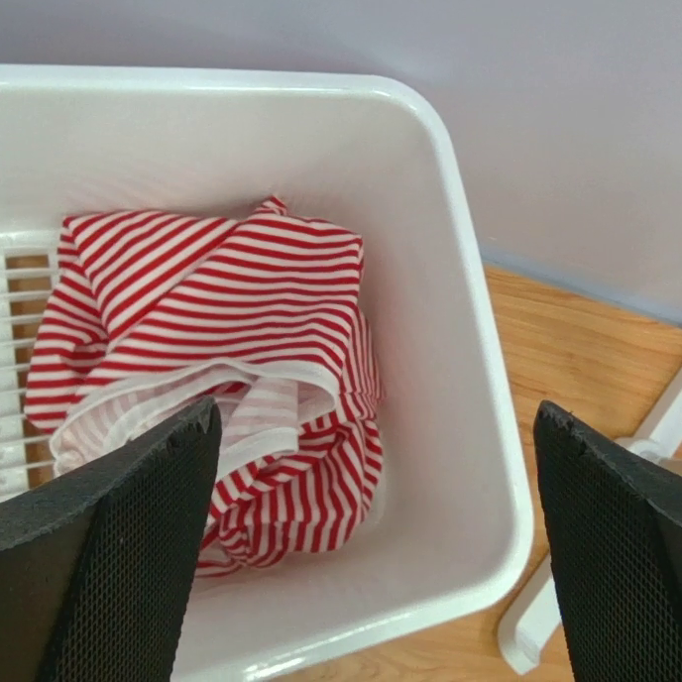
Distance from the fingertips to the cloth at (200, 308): 26 cm.
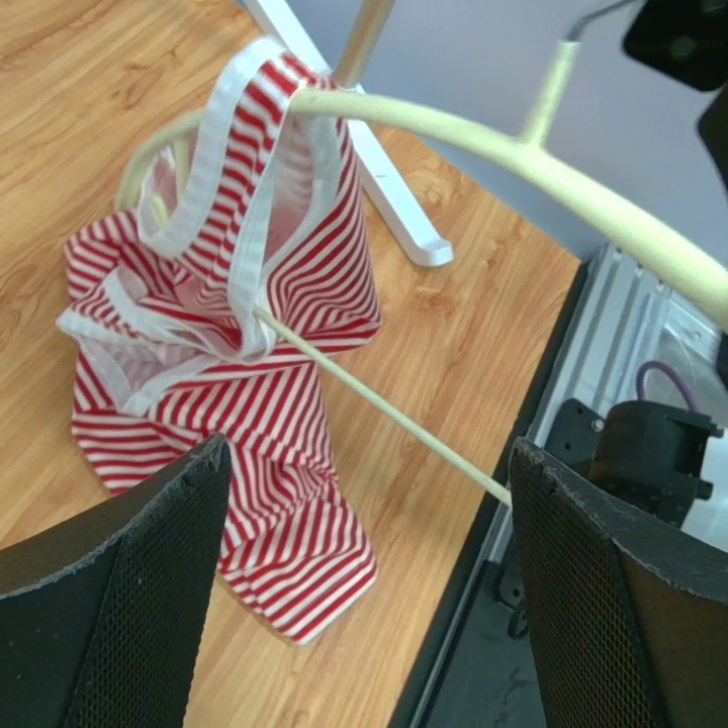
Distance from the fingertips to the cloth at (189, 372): 27 cm.
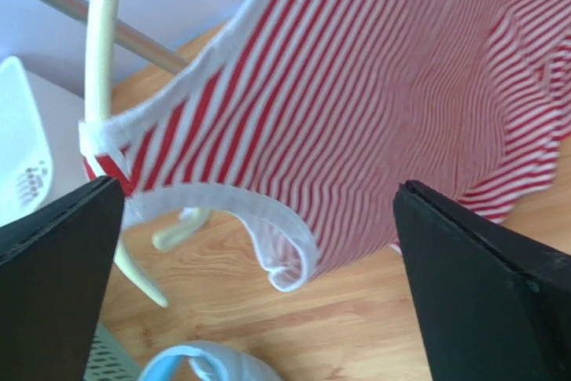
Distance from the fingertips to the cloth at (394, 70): 16 cm.
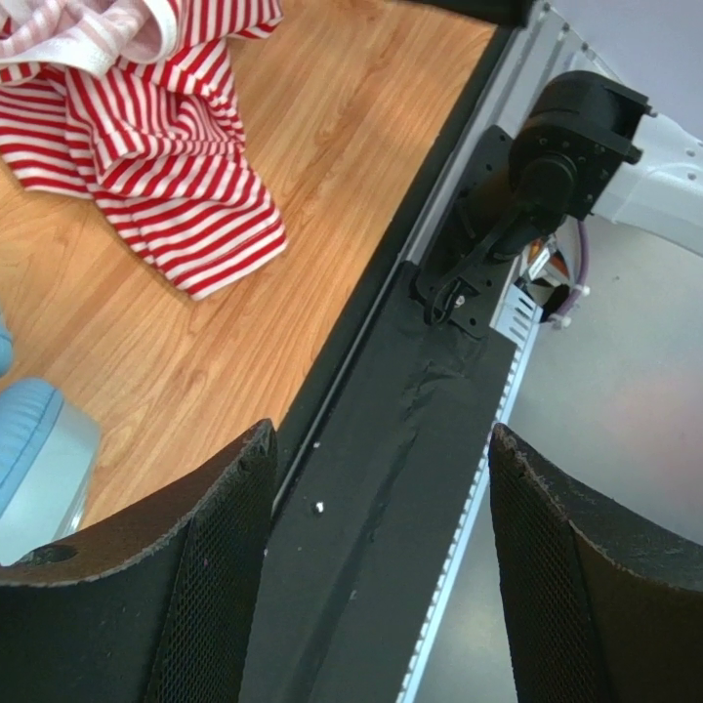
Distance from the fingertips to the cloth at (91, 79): 29 cm.
